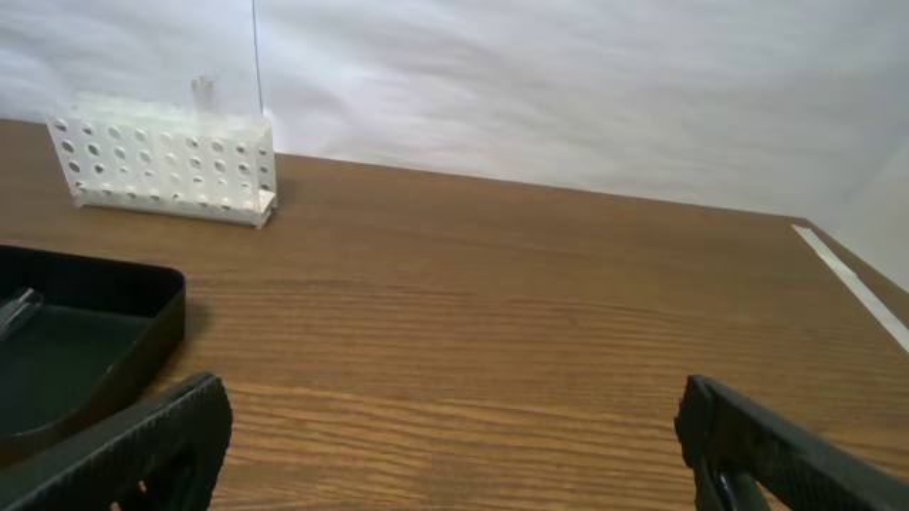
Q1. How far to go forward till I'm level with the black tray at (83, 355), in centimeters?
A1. 15.5 cm or so.

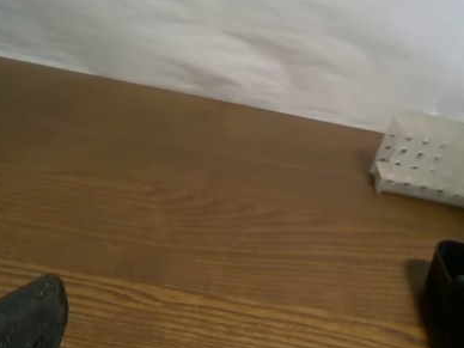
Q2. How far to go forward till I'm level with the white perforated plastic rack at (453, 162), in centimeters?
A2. 35.3 cm or so.

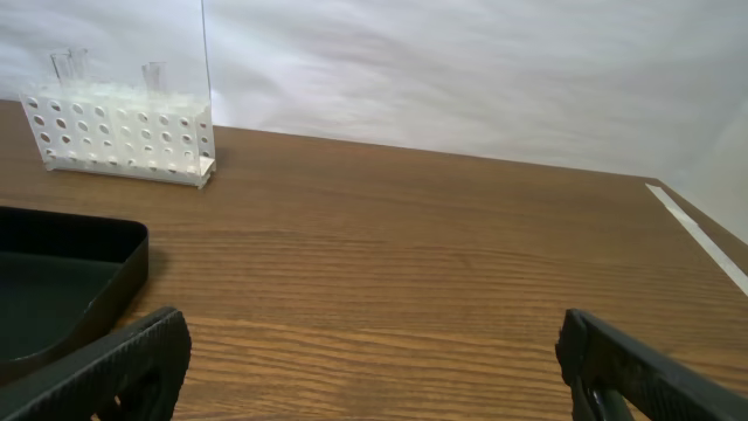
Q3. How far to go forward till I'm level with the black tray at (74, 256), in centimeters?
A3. 19.2 cm or so.

